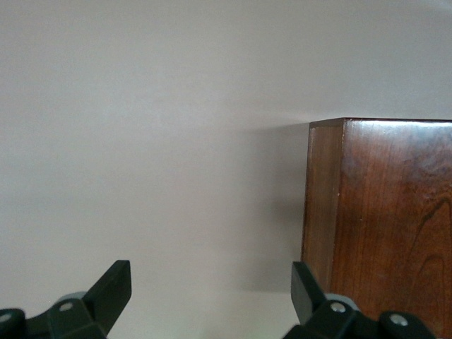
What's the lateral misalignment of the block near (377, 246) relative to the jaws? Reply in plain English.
Maybe 0.239 m to the right.
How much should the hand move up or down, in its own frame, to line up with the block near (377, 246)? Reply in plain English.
It's 0.074 m down.
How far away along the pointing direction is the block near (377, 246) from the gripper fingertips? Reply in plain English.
Roughly 0.248 m ahead of the tips.
